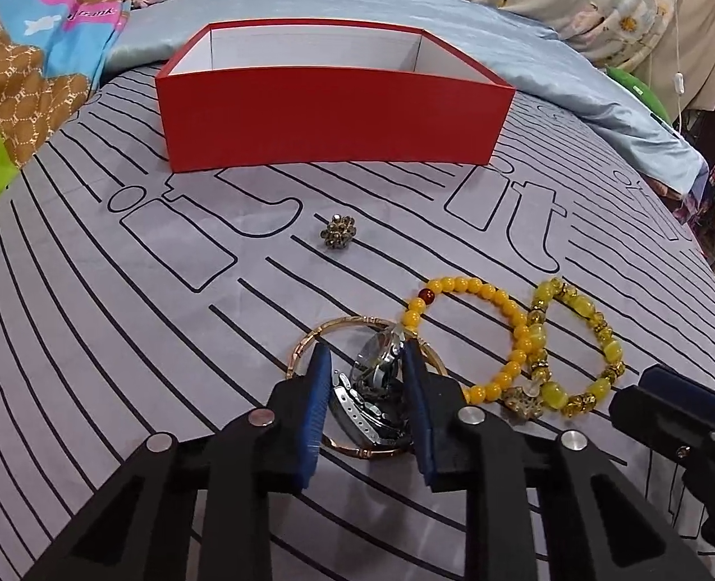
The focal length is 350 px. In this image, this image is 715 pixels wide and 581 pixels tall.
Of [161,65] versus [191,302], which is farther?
[161,65]

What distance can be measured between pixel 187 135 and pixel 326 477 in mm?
189

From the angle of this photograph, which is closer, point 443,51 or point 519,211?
point 519,211

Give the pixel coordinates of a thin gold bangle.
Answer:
(347, 336)

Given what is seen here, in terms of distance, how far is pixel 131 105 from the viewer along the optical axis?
0.788 feet

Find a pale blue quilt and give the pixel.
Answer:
[560, 65]

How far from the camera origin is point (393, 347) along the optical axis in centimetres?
12.2

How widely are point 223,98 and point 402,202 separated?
0.119m

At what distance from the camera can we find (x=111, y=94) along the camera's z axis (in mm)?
258

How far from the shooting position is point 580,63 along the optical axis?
708mm

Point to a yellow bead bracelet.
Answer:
(476, 286)

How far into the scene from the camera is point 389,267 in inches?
6.51

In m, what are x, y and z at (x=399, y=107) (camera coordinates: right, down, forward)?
(0.025, -0.109, 0.184)

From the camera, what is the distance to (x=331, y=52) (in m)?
0.292

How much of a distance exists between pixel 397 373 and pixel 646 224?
0.284m

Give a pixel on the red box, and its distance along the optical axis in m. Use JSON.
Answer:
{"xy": [330, 122], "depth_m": 0.185}

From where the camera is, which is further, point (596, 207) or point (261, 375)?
point (596, 207)

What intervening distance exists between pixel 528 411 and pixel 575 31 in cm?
137.0

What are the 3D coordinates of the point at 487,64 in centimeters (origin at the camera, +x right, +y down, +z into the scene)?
(17.0, -29.1, 35.5)

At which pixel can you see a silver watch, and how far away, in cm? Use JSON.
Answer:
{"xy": [372, 391], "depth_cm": 11.8}

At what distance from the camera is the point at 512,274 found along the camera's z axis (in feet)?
0.570

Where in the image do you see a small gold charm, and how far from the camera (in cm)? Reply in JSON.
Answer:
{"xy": [339, 232], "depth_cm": 15.9}

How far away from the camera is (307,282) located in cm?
15.4
